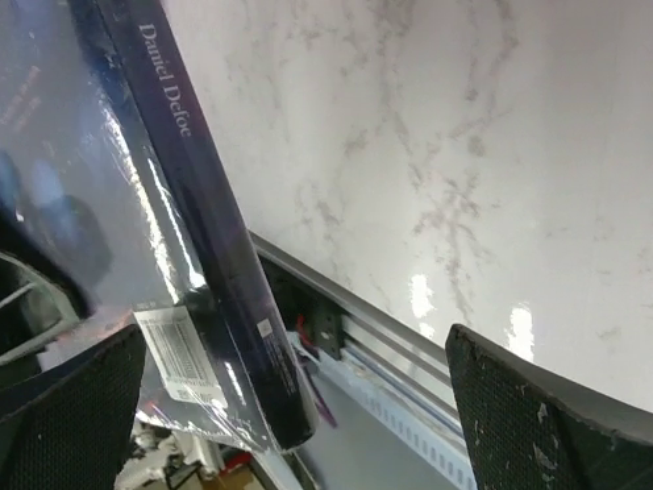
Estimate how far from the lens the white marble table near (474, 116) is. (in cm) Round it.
31 centimetres
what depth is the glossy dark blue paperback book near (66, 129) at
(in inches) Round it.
6 inches
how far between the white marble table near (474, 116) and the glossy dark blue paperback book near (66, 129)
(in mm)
234 millimetres
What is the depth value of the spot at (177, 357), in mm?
151 millimetres
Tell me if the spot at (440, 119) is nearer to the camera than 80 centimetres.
yes
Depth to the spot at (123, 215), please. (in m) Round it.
0.14 metres
